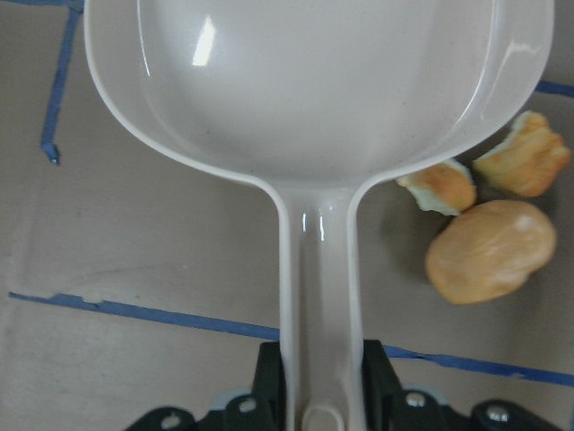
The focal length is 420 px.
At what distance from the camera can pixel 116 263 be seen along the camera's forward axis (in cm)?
34.5

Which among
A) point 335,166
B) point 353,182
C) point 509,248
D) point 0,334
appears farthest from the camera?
point 0,334

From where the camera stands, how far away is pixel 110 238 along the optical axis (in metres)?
0.345

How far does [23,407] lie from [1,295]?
93mm

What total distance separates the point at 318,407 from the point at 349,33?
19.5 centimetres

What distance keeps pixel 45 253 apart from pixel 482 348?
37.1 cm

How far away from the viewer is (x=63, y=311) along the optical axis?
0.343 metres

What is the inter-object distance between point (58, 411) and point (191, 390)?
10.9cm

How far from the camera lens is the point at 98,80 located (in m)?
0.188

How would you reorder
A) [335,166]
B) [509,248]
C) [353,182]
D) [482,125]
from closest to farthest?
[353,182] < [482,125] < [335,166] < [509,248]

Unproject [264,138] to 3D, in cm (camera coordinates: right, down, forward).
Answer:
(-1.2, -4.3, 23.5)

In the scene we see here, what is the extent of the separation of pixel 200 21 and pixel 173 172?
0.140 metres

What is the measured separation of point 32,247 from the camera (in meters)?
0.343

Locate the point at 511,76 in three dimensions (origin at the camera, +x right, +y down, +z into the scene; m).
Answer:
(0.113, -0.070, 0.210)

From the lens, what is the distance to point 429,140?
8.96 inches

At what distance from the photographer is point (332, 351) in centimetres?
15.6

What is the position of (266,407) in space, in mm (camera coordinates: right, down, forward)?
(-5, 52, 112)

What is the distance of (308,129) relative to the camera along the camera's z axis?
0.236 m

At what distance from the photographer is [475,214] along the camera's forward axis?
32.5 centimetres

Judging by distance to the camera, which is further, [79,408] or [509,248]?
[79,408]

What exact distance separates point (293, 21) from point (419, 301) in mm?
240

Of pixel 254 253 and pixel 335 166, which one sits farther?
pixel 254 253

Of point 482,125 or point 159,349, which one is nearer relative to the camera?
point 482,125
